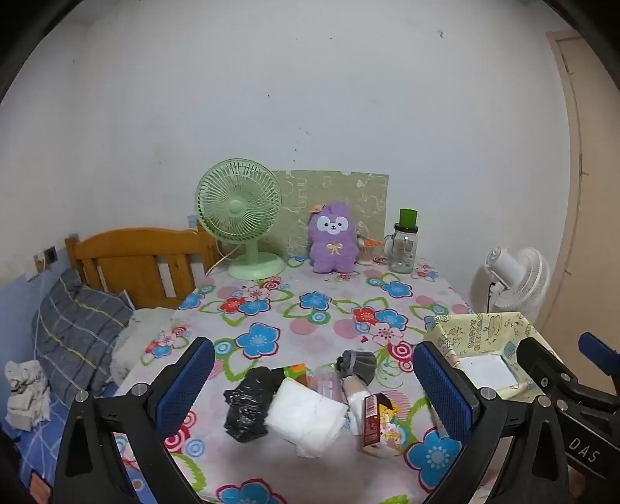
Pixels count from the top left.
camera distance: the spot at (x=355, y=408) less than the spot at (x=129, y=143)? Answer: Yep
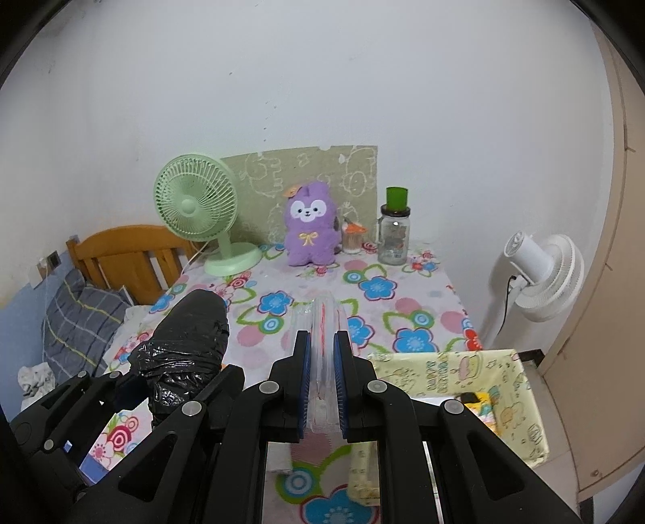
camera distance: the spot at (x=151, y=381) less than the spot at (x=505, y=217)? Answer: Yep
